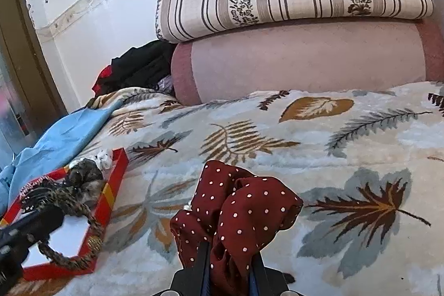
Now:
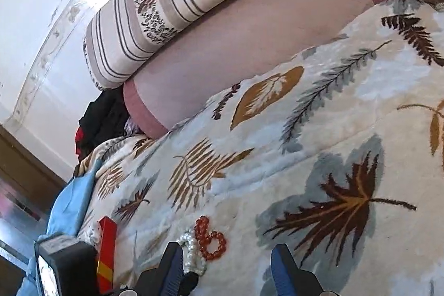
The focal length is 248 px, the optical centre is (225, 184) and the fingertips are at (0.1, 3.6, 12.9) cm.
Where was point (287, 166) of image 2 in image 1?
[331, 165]
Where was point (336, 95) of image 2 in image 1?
[380, 131]
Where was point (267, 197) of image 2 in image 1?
[309, 182]
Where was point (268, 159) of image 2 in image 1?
[313, 155]
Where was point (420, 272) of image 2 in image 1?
[430, 266]
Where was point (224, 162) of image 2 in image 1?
[271, 143]
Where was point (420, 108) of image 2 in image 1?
out of view
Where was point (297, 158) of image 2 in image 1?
[340, 162]
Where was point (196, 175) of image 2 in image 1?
[236, 145]
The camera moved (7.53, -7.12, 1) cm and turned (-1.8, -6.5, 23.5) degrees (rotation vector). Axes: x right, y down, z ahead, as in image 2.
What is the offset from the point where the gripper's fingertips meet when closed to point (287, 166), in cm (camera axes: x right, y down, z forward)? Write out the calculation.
Same point in image 1: (331, 165)
Lens distortion: too large to triangulate
Depth by eye ~ 26.8 cm
Right of the camera = (x - centre x) * depth / focal length = (287 - 225) * 26.8 / 248 = 6.7 cm
Down from the camera = (y - centre y) * depth / focal length = (166 - 184) * 26.8 / 248 = -1.9 cm
From the fingertips = (right, down, depth) - fingertips = (6.7, -1.9, 26.8) - (0.1, 3.6, 12.9) = (6.6, -5.5, 13.9) cm
Between the fingers? no
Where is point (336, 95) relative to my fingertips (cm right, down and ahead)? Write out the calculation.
Same point in image 1: (380, 131)
Lens distortion: too large to triangulate
Depth by eye ~ 28.1 cm
Right of the camera ~ 14.3 cm
Down from the camera ~ -11.5 cm
From the fingertips = (right, down, depth) - fingertips = (14.3, -11.5, 28.1) - (0.1, 3.6, 12.9) = (14.2, -15.1, 15.2) cm
Between the fingers? no
